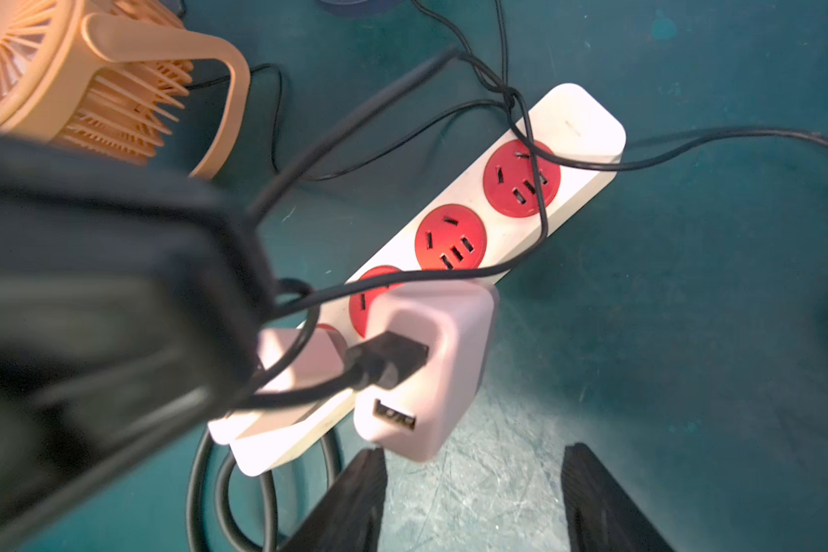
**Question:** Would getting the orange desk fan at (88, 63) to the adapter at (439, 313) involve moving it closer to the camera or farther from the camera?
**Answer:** closer

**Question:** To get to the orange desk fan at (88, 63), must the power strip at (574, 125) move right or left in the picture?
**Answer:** left

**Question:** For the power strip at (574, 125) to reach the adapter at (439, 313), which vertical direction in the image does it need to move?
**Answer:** down

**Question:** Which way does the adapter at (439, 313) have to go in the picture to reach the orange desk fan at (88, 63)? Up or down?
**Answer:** up

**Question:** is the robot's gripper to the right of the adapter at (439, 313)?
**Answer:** yep

